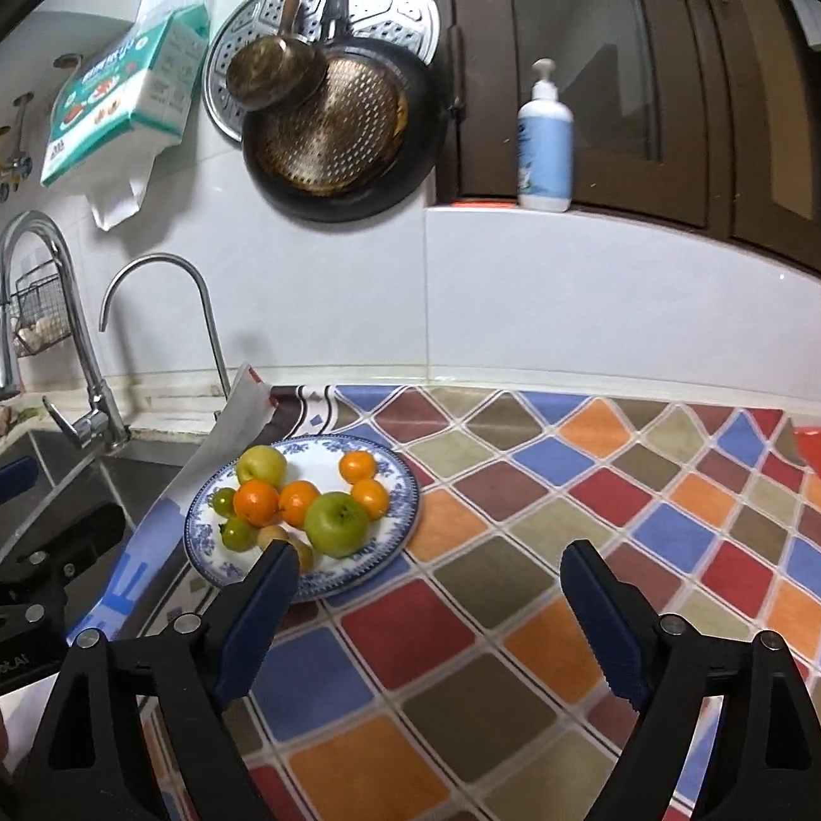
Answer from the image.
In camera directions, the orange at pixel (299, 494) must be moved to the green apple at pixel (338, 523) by 39 mm to the right, 15 mm down and 30 mm back.
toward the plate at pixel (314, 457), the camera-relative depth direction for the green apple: farther
